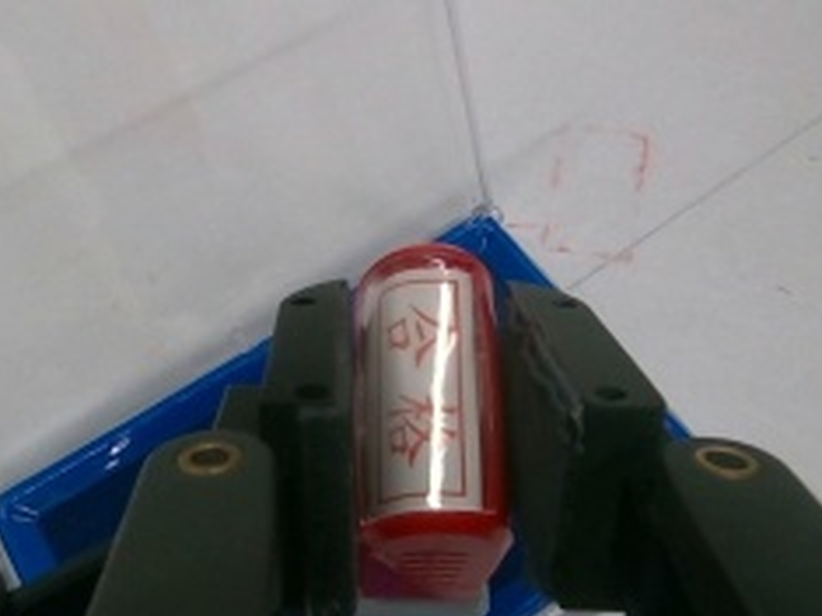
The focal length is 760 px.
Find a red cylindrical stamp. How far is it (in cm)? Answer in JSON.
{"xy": [431, 488], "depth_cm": 9.9}
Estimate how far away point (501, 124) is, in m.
0.22
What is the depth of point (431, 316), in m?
0.11
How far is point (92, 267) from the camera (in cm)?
20.4
